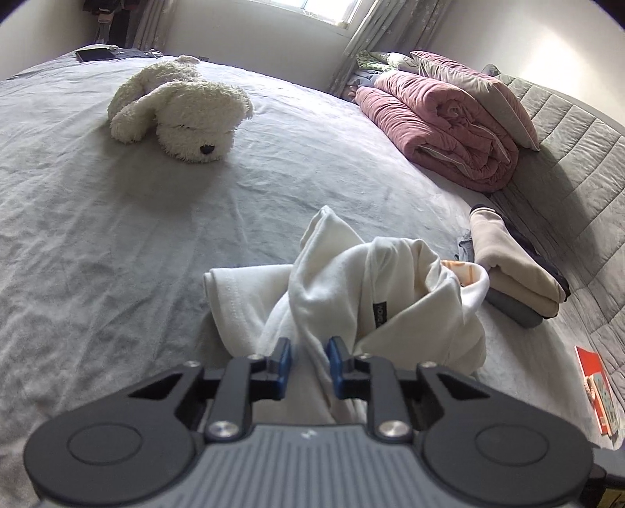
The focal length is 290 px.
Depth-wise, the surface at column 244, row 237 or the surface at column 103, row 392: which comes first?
the surface at column 103, row 392
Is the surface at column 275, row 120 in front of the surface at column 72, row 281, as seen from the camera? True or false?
false
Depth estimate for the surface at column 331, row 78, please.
189.9cm
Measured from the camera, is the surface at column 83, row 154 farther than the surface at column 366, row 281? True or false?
true
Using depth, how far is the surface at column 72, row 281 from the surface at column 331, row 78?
233.5cm
